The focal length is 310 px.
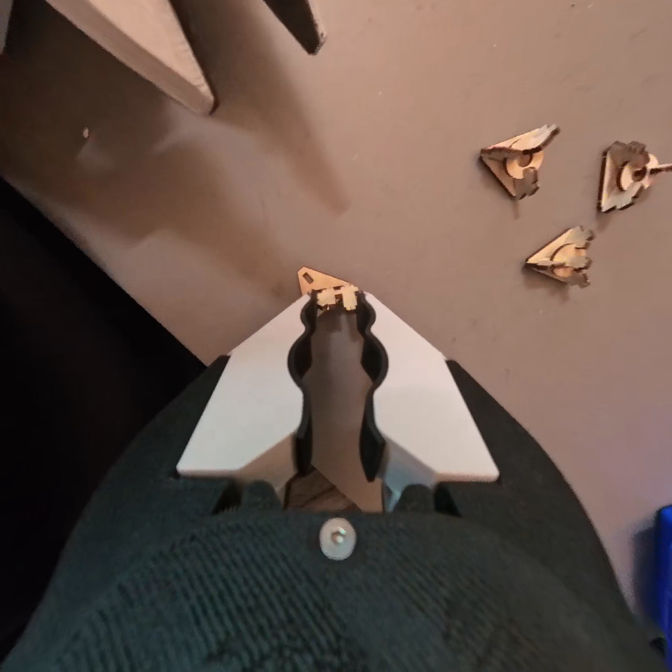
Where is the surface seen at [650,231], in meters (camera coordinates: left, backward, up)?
(-0.174, -0.167, 0.058)

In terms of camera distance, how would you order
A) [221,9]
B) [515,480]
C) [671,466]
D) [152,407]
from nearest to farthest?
[515,480] < [221,9] < [152,407] < [671,466]

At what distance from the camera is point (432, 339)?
18.8 cm

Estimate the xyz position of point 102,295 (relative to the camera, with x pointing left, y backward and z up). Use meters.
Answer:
(0.123, -0.165, 0.022)

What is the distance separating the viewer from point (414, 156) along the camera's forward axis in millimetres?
147

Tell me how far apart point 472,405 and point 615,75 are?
0.579 feet

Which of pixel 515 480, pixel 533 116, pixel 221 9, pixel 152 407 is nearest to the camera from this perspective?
pixel 515 480

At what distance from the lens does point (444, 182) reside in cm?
15.3

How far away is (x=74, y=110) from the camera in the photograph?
133mm

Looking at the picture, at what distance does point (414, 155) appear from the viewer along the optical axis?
0.482 ft

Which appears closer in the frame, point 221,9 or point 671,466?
point 221,9

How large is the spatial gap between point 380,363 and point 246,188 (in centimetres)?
11.2

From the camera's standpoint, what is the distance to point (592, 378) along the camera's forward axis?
8.06 inches

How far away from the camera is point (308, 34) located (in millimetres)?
84

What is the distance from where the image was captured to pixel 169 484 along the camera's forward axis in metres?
0.063

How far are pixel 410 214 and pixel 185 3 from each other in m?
0.128

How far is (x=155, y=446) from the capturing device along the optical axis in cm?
7.0

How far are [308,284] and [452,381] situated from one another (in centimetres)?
10.3

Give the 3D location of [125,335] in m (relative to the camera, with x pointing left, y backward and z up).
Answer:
(0.115, -0.172, 0.001)

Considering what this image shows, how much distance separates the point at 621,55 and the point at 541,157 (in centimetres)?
5.6

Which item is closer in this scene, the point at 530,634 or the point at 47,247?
the point at 530,634

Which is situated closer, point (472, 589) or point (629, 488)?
point (472, 589)

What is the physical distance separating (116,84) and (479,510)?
0.198 metres
